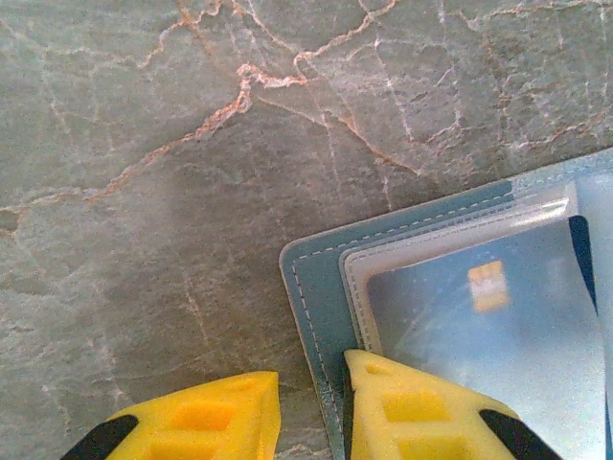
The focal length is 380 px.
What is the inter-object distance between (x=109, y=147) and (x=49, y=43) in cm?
2.1

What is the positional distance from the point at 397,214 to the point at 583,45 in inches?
2.44

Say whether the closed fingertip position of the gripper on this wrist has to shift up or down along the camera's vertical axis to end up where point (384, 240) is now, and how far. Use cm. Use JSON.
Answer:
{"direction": "up", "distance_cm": 3.2}

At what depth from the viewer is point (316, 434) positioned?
0.10 metres

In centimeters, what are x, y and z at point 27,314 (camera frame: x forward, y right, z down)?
(7.9, -5.8, 1.8)

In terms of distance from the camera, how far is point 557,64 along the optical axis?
0.09 meters

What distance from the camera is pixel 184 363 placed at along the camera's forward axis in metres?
0.09

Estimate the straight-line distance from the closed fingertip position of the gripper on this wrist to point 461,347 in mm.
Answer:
40

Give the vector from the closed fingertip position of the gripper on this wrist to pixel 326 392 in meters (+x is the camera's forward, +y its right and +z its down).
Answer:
(0.002, 0.005, 0.006)

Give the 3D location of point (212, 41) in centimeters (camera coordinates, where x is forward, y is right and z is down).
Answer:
(7.6, -1.8, -3.8)

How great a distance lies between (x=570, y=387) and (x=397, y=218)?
7.2 cm

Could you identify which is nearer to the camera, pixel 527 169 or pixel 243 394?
pixel 243 394

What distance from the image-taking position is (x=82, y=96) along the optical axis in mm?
74

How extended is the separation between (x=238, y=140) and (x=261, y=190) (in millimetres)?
12

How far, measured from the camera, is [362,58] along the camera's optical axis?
8.2cm

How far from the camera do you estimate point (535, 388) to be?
10.3 centimetres

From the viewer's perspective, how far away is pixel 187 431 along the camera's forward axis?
60 millimetres

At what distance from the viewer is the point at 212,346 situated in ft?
0.29

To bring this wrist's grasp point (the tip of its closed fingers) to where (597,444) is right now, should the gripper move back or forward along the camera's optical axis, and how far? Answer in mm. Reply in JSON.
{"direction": "forward", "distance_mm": 17}

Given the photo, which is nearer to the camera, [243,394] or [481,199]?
[243,394]

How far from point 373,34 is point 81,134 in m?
0.07

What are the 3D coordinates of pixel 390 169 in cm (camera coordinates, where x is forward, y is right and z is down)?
(8.8, 2.1, -1.4)

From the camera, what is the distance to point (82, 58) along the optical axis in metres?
0.07

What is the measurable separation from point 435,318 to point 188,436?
6.3cm
